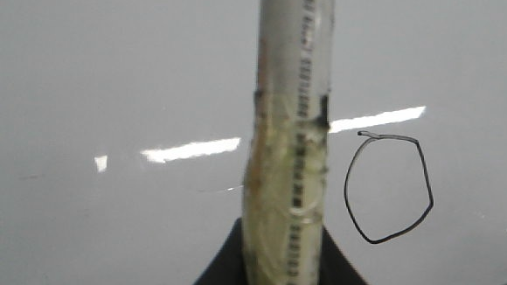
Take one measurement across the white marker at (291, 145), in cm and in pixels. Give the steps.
Physical span ≈ 1.3 cm
Endpoints: (252, 142), (327, 148)
Span in pixels = √((327 − 252)² + (148 − 142)²) = 75 px
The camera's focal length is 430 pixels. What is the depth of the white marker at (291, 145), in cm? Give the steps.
Depth = focal length × physical span ÷ span in pixels = 430 × 1.3 ÷ 75 = 7.5 cm
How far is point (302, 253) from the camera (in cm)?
7.1
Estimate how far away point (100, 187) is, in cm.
29.3
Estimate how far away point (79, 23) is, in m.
0.289
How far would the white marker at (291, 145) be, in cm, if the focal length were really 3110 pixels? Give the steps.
Depth = focal length × physical span ÷ span in pixels = 3110 × 1.3 ÷ 75 = 53.9 cm
